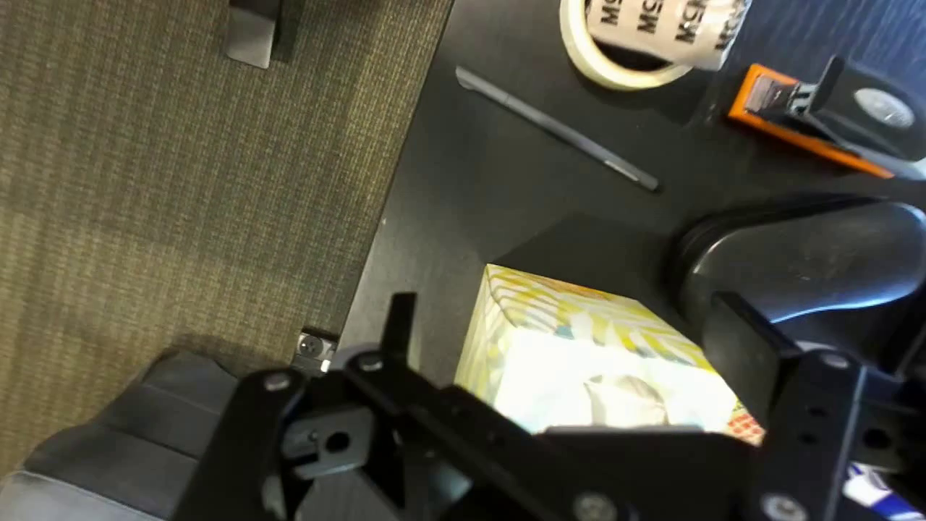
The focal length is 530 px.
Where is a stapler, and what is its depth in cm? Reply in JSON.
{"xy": [818, 116], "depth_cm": 28.2}
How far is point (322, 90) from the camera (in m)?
1.037
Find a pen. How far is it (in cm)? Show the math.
Pixel: (557, 130)
Endpoints: (455, 72), (658, 185)
Size in the image = sqrt((658 - 455)^2 + (185 - 72)^2) = 232 px
Real size: about 15.4 cm
Distance = focal length * real size / size in the image = 530 * 15.4 / 232 = 35.2 cm
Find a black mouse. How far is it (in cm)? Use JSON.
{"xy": [810, 254], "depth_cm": 33.2}
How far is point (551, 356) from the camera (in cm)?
24.1
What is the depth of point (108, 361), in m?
1.129
